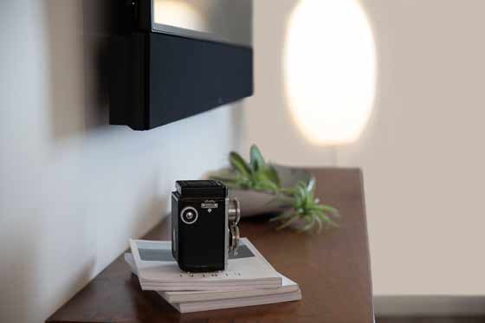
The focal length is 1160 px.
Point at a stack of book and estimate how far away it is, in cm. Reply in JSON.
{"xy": [210, 285], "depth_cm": 169.2}
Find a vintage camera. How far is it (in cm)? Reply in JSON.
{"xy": [203, 225], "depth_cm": 172.1}
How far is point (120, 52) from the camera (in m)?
1.833
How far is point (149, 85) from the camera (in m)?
1.829
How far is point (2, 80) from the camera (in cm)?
153.0
